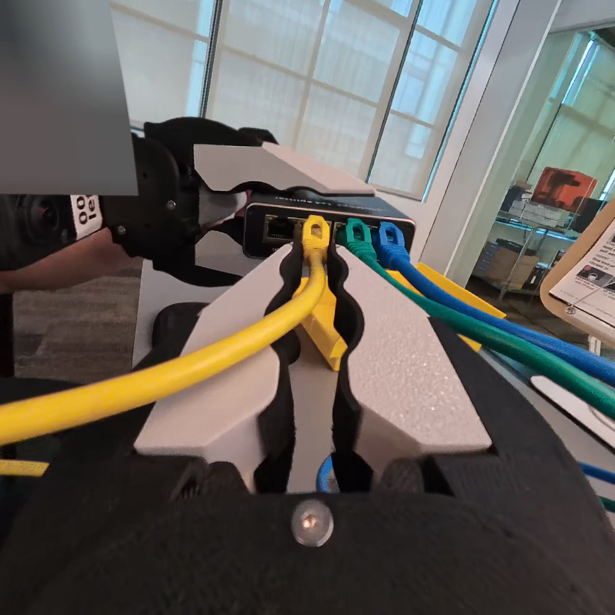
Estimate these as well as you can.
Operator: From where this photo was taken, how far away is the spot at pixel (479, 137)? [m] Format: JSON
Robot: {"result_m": 3.211}
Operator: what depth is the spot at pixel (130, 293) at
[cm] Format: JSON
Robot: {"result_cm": 192.8}
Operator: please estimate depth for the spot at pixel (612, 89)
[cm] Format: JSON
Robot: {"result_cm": 379.9}
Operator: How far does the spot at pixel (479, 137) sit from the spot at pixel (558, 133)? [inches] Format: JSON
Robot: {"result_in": 57.5}
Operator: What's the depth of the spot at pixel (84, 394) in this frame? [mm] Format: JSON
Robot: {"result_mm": 61}
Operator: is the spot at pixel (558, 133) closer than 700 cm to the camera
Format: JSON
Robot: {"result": true}
